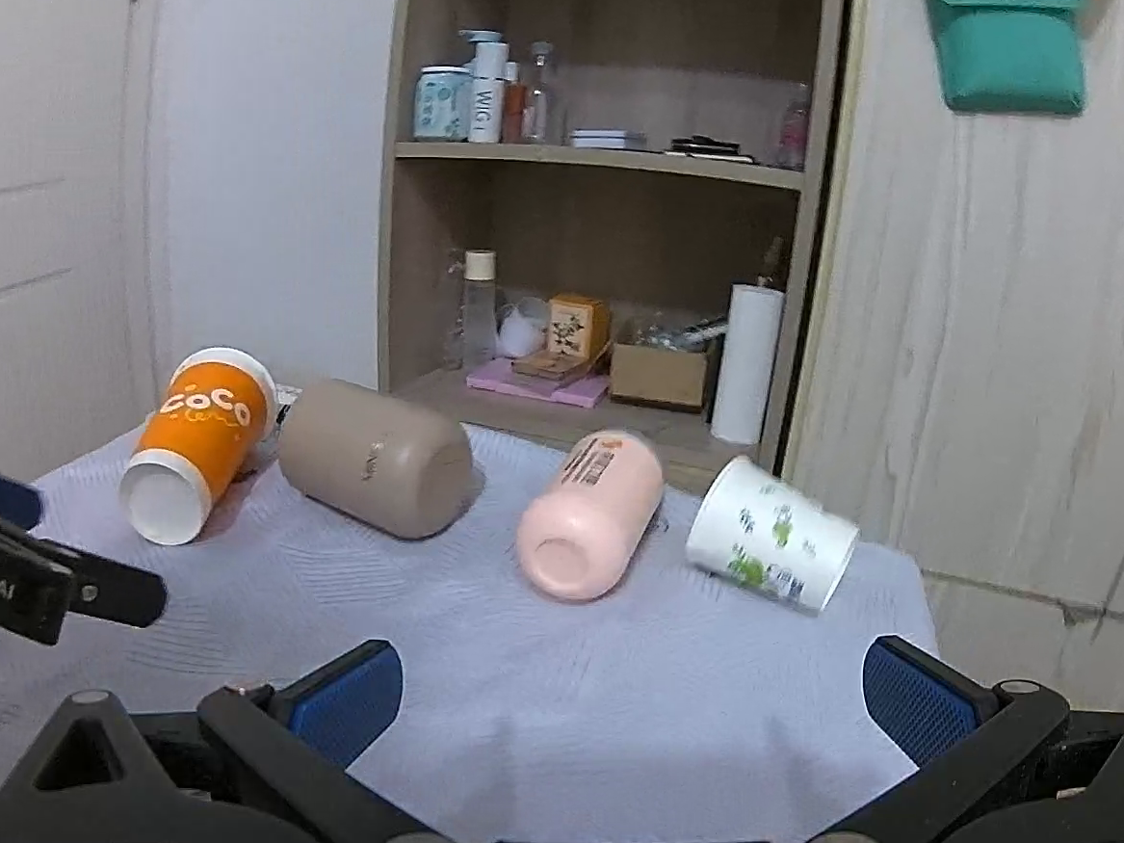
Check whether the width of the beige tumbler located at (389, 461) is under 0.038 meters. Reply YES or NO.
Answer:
NO
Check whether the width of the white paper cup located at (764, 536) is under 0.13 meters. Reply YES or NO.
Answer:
YES
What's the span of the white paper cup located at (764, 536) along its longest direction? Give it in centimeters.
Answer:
Around 8.5 centimeters
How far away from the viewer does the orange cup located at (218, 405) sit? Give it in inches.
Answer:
Around 15.9 inches
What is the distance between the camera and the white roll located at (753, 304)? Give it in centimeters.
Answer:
Around 76.7 centimeters
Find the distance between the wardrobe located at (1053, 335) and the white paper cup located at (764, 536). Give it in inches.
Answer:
Around 16.2 inches
